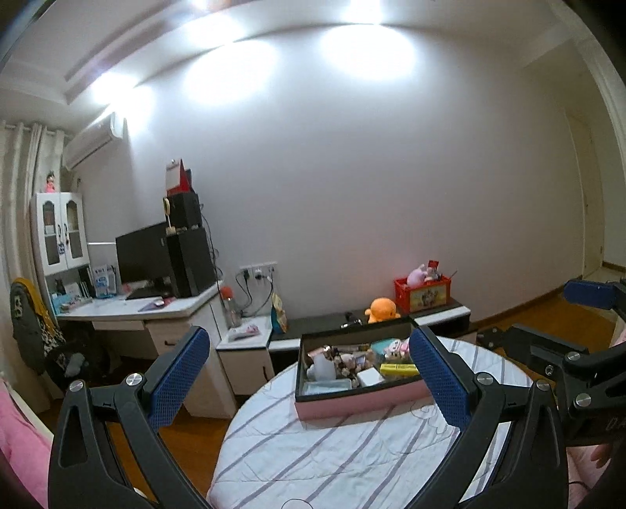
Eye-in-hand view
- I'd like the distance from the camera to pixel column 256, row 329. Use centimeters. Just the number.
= 127.1
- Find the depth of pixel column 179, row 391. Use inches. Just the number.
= 2.9
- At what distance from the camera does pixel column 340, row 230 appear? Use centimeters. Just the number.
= 143.4
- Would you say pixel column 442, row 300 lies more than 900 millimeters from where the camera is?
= yep
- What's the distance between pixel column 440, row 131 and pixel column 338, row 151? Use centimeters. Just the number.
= 76.0
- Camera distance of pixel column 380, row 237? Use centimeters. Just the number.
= 143.5
